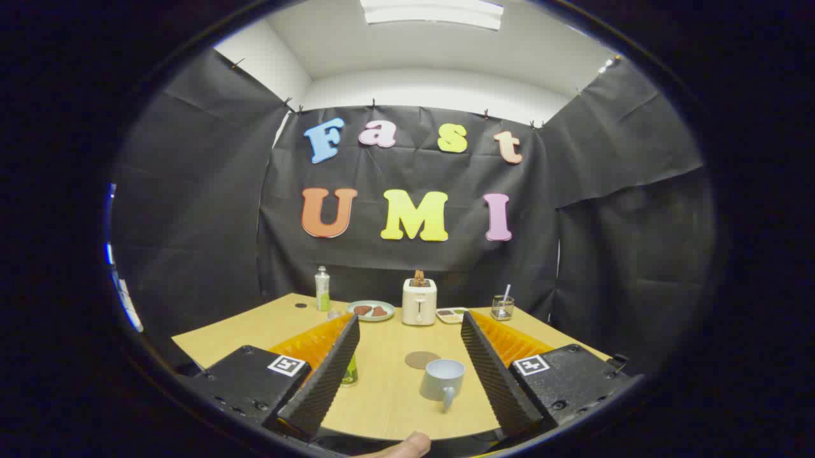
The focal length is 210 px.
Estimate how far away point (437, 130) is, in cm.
113.9
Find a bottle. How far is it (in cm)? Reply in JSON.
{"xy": [321, 278], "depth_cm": 75.2}
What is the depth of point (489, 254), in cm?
103.7
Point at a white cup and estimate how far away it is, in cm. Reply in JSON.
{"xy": [442, 379], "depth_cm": 25.5}
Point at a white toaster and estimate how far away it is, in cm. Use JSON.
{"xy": [417, 294], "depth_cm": 69.3}
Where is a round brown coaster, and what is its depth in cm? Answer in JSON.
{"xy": [417, 358], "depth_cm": 43.0}
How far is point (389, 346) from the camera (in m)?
0.49
